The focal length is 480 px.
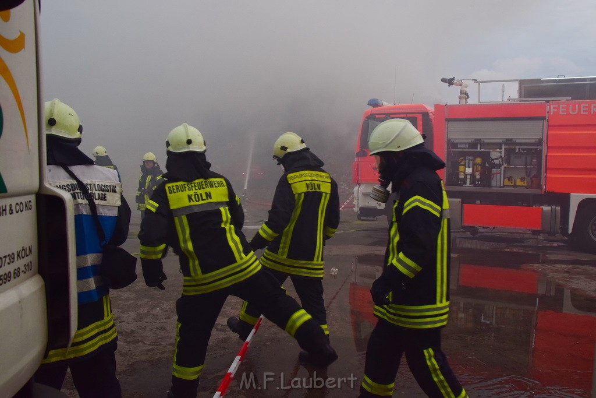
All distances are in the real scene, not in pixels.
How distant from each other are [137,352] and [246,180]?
1533 centimetres

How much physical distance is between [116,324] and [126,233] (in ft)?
7.58

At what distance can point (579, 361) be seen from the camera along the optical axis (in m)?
3.77

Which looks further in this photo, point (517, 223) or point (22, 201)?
point (517, 223)

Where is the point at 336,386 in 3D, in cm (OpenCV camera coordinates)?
(27, 129, 334)

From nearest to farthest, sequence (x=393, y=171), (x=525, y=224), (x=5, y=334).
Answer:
(x=5, y=334), (x=393, y=171), (x=525, y=224)

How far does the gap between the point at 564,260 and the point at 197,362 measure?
690cm

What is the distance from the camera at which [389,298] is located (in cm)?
256

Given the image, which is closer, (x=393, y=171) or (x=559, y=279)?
(x=393, y=171)

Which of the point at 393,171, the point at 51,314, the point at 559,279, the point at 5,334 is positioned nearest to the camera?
the point at 5,334

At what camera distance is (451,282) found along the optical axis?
244 inches

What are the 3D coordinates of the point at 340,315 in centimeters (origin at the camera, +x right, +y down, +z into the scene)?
(42, 117, 484)

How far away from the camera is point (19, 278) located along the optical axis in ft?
4.74

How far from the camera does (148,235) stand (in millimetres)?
2682

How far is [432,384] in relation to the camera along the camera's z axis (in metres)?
2.41

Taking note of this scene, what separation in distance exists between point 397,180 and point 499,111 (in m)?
7.21

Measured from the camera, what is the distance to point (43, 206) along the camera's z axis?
159 centimetres

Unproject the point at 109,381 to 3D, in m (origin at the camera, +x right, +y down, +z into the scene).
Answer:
(-0.94, 0.91, 2.41)

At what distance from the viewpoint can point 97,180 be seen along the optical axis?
8.06ft

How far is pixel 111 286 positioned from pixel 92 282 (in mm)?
109

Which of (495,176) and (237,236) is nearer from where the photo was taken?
(237,236)

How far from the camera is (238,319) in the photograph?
13.0 feet

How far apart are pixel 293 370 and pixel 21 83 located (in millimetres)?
2771
